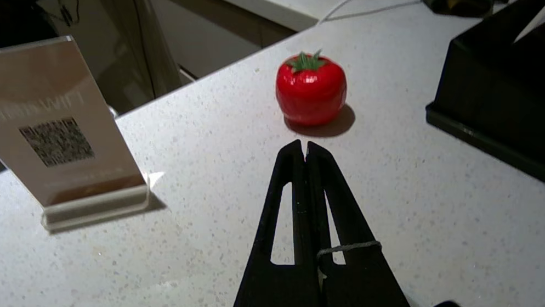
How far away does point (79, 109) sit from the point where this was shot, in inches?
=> 11.1 in
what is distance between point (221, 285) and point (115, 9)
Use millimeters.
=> 1499 mm
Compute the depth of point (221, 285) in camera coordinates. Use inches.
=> 10.7 in
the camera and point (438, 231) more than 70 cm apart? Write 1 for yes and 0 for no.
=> 0
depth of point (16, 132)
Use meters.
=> 0.282 m
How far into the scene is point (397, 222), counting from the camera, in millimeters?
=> 300 mm
